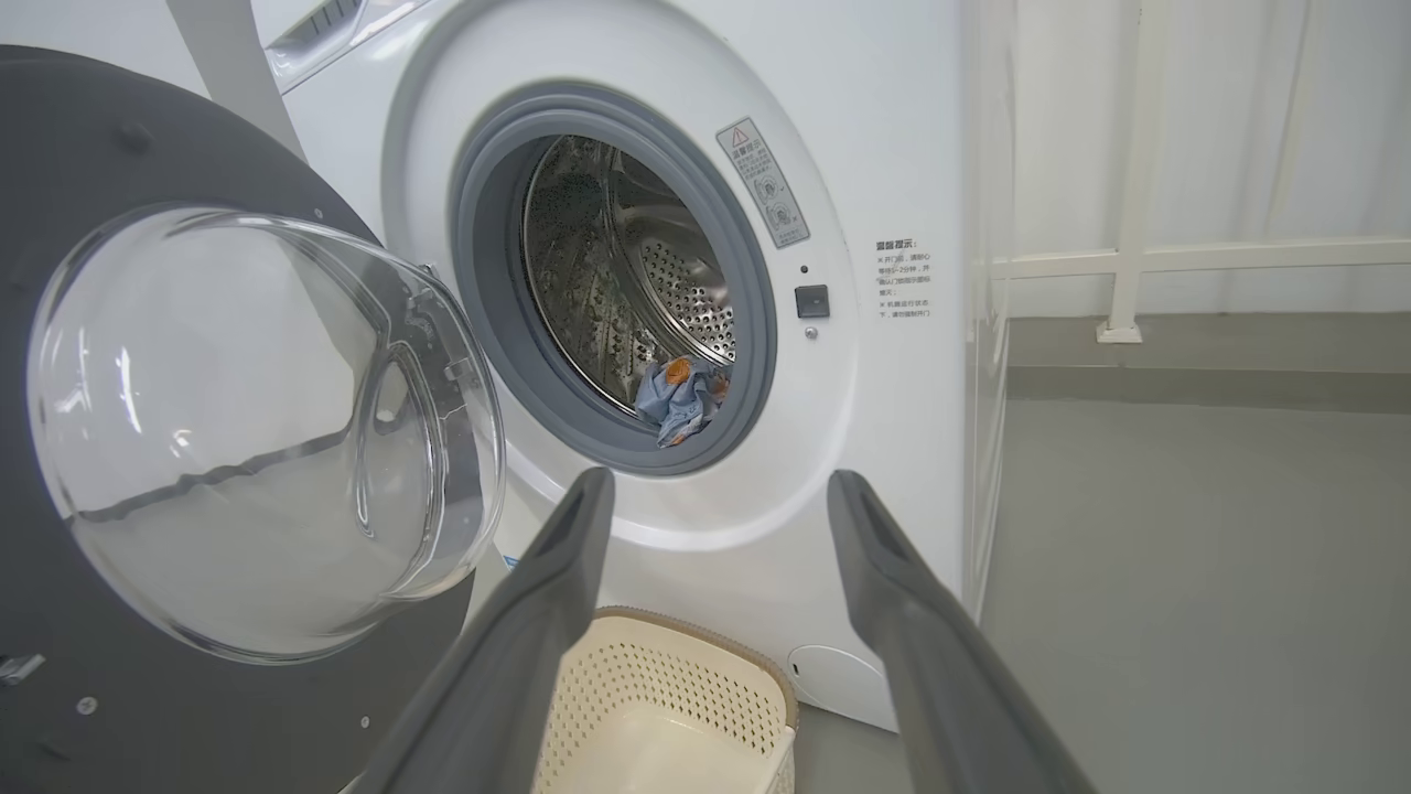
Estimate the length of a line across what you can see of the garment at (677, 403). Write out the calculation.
Actual size ≈ 10.0 cm
Endpoints: (661, 447), (694, 357)
Apparent size = √((694 − 661)² + (447 − 357)²) = 96 px
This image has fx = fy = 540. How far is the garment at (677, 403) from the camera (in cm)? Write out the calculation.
Distance from the camera = focal length × actual size / apparent size = 540 × 10.0 / 96 = 56.2 cm
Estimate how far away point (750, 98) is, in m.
0.321
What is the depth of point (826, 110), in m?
0.291
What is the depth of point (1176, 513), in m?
0.744
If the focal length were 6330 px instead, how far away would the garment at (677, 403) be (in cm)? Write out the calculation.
Distance from the camera = focal length × actual size / apparent size = 6330 × 10.0 / 96 = 659.4 cm
